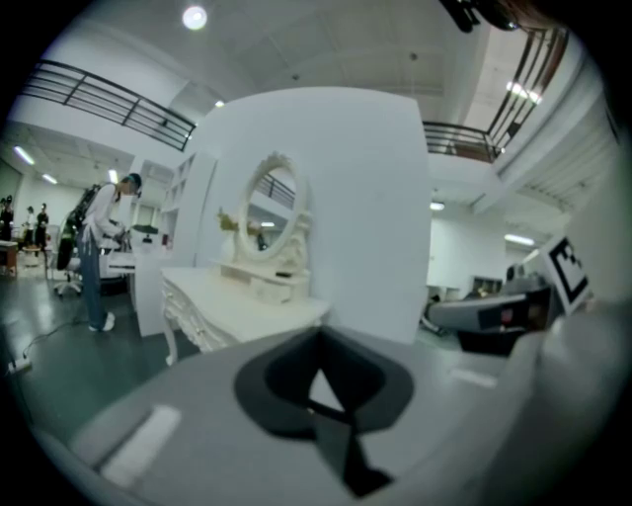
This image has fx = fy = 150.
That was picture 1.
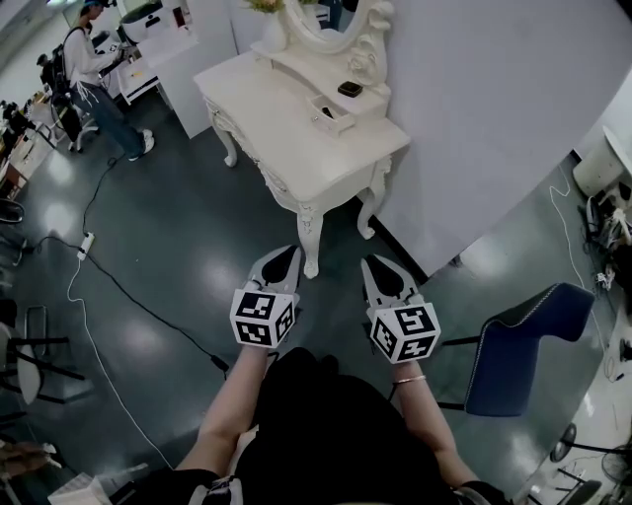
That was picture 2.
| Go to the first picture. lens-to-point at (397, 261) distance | 603 mm |
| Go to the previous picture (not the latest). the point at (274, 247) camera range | 789 mm |
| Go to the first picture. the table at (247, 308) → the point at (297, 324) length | 187 mm |
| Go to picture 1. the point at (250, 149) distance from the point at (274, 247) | 1031 mm |
